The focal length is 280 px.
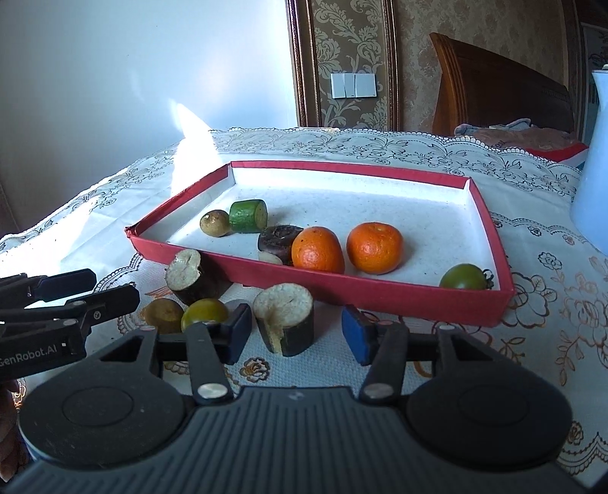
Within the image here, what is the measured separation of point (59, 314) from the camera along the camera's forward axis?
0.350 feet

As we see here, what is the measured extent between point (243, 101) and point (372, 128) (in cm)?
47.8

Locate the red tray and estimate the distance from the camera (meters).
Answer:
(399,304), 0.167 meters

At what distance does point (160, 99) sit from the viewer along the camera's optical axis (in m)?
0.77

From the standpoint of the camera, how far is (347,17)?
72.2cm

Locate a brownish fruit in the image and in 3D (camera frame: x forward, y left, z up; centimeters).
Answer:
(163, 314), at (17.3, 8.9, -5.0)

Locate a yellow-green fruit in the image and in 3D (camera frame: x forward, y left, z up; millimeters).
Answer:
[204, 312], at (160, 55, -43)

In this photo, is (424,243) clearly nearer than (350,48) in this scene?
Yes

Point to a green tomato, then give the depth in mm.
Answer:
(464, 276), 157 mm

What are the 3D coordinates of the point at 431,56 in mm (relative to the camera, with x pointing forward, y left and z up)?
(914, -577, 786)

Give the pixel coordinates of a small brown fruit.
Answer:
[216, 223]

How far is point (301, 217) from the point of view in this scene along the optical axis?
29.5cm

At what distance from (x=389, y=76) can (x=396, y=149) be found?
617 mm

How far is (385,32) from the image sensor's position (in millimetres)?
779

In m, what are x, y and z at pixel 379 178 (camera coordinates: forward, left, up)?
(0.313, -0.097, 0.072)

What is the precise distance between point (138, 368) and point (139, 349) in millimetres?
18

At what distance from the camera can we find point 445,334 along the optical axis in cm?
7.7

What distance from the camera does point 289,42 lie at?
729 mm

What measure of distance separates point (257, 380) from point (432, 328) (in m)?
0.11

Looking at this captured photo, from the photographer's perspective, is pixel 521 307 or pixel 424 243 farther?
pixel 424 243

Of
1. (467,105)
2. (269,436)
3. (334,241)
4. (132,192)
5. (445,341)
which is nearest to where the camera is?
(269,436)

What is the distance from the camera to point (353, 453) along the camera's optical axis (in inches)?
1.53

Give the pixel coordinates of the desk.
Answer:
(551,289)
